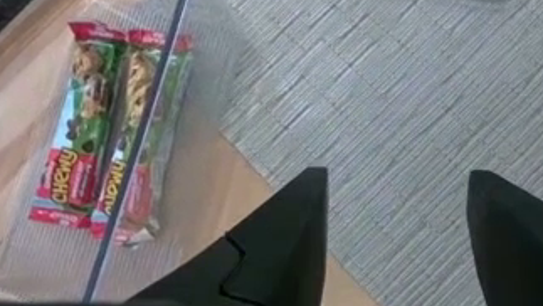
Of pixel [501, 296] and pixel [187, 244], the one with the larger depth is pixel [187, 244].
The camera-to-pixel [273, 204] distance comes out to 3.5 inches.
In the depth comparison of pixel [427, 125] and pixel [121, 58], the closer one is pixel [427, 125].
